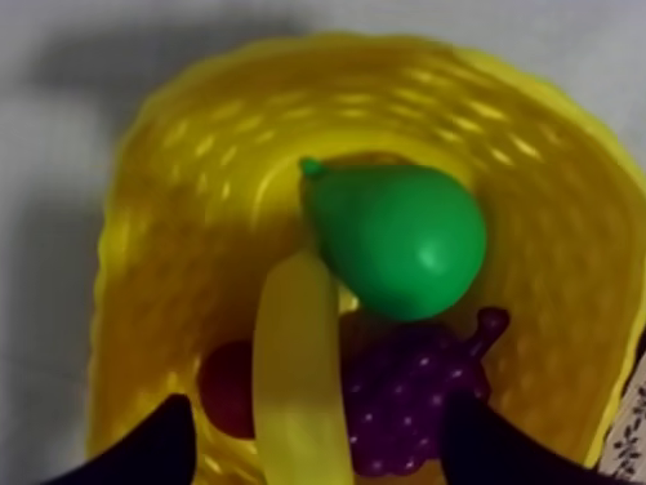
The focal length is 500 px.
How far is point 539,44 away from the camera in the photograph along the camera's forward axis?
0.233 meters

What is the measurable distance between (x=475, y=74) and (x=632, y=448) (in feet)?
0.851

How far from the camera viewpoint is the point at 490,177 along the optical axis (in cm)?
21.0

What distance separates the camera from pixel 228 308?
23.5 cm

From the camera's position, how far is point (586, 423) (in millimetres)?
152

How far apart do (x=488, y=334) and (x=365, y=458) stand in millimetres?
77

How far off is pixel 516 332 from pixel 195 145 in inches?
6.16

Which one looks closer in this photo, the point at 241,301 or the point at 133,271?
the point at 133,271

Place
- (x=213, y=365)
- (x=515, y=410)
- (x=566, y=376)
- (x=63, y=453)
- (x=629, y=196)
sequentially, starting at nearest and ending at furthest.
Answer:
(x=629, y=196)
(x=566, y=376)
(x=515, y=410)
(x=213, y=365)
(x=63, y=453)

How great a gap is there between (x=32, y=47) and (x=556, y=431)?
336 mm

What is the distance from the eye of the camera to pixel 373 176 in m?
0.204

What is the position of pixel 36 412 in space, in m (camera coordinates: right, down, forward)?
(-0.192, 0.115, 0.283)

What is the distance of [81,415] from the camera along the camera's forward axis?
28.0 centimetres

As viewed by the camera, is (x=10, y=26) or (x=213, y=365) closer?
(x=213, y=365)

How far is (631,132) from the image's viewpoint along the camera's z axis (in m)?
0.235

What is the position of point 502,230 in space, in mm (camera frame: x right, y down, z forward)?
(81, -6, 217)

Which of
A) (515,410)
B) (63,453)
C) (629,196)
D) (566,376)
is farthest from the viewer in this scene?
(63,453)

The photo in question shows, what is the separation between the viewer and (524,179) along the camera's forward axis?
191mm

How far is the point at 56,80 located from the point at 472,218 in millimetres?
238

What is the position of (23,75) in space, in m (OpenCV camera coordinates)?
(-0.180, -0.102, 0.251)

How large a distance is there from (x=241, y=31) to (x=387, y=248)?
14.0 cm

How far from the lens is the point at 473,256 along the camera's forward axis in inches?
7.88

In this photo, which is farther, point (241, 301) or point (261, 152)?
point (241, 301)
